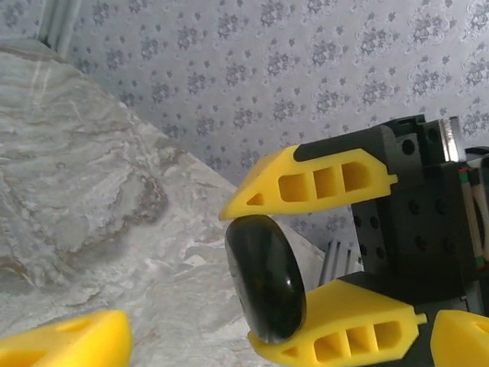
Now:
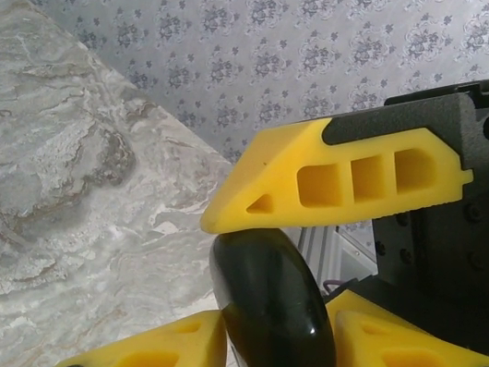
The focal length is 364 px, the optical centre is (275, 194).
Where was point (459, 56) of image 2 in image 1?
[460, 91]
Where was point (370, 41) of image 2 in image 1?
[376, 83]
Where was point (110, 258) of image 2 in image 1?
[146, 287]
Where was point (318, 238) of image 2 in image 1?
[341, 266]
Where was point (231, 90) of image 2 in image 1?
[252, 134]
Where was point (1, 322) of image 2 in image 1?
hidden
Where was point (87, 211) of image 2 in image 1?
[126, 246]
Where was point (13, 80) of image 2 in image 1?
[67, 138]
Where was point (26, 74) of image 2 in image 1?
[77, 132]
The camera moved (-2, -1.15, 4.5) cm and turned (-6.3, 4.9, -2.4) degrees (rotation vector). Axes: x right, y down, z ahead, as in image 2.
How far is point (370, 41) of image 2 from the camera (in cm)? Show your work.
Match in image 1: (376, 83)
Lens distortion: small
Corrected for the turn = (376, 83) rotated by (6.3, -4.9, 2.4) degrees = (352, 44)
Shift in x = 352 − 370 = -18 px
Pixels from centre = 352 − 275 = 77 px
Depth = (focal length × move right − pixels from centre × move ahead) / shift = (364 × (-2) − 77 × 4.5) / (-18) = (-728 − 346.5) / (-18) = -1074.5 / (-18) = 59.7 cm
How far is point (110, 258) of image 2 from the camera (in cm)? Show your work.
Match in image 1: (146, 287)
Lens distortion: small
Corrected for the turn = (146, 287) rotated by (6.3, -4.9, 2.4) degrees = (110, 242)
Shift in y = 242 − 258 = -16 px
Pixels from centre = 242 − 194 = 48 px
Depth = (focal length × move down − pixels from centre × move ahead) / shift = (364 × (-1.15) − 48 × 4.5) / (-16) = (-418.6 − 216) / (-16) = -634.6 / (-16) = 39.7 cm
